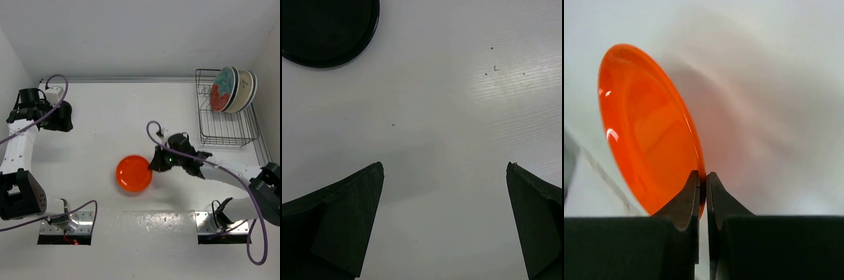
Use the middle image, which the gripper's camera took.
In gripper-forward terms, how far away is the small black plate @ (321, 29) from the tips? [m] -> Looks like 0.201 m.
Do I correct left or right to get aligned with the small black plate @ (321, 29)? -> Left!
